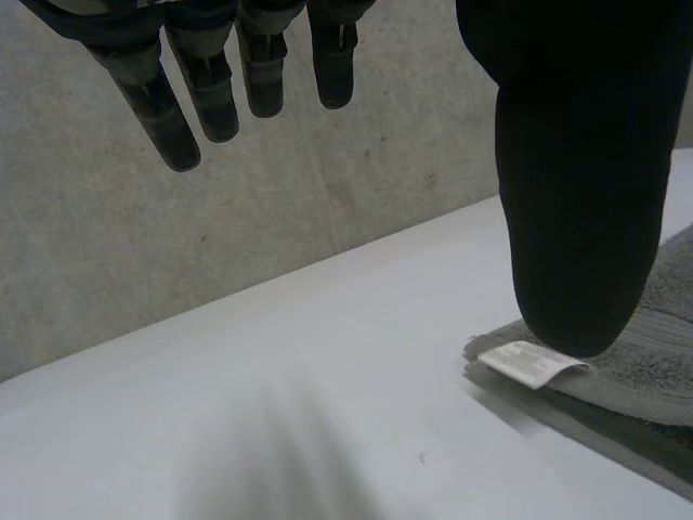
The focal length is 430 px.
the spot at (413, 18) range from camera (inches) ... 29
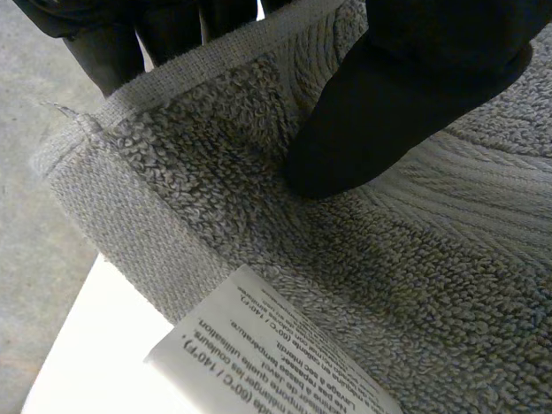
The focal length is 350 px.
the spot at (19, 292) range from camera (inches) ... 20
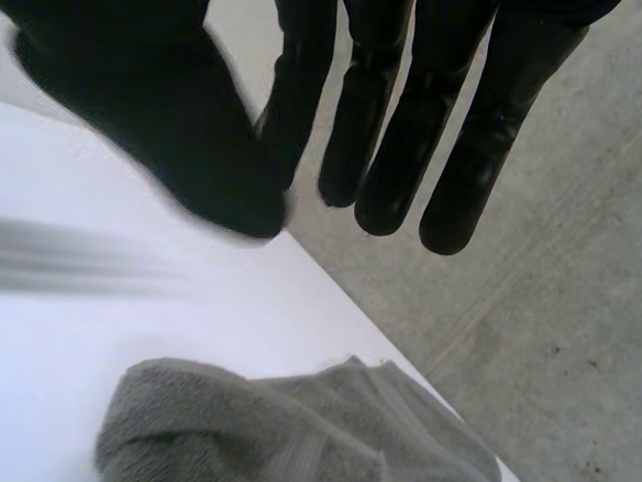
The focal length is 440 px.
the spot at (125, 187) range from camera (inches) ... 22
